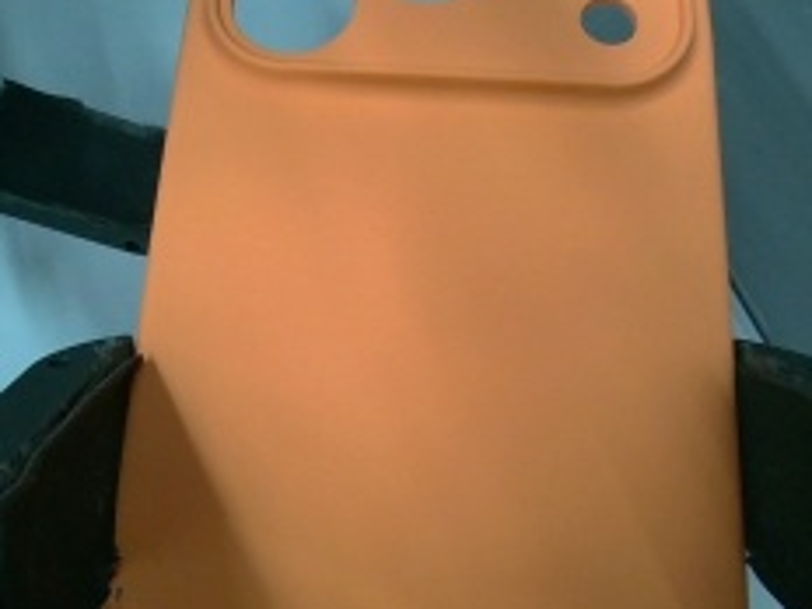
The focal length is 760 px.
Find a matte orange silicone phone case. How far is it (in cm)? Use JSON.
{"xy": [428, 509], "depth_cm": 8.5}
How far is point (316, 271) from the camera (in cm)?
9.0
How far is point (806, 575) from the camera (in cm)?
7.4
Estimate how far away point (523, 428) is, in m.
0.09
